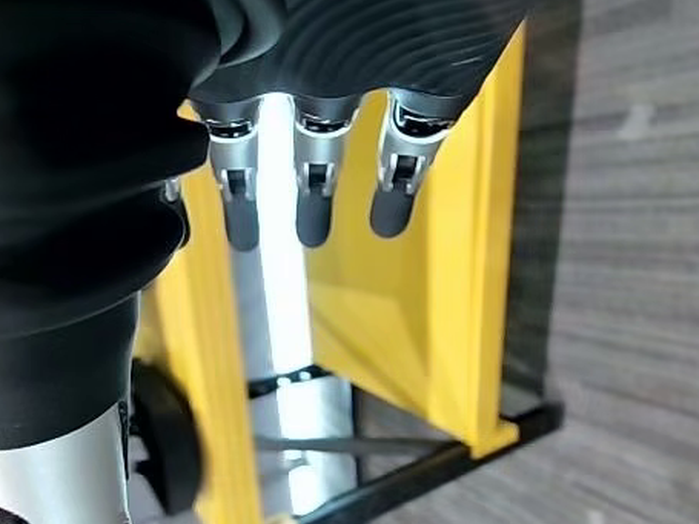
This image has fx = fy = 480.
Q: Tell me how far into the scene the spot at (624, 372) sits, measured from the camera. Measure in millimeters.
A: 682 millimeters.
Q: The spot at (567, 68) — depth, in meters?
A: 0.694 meters.
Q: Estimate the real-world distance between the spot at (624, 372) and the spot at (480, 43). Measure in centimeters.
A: 69.7 centimeters.
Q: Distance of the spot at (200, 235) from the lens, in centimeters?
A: 36.8 centimeters.
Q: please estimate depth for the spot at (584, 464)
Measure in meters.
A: 0.743 meters.
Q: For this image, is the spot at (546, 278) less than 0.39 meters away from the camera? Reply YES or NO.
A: NO.
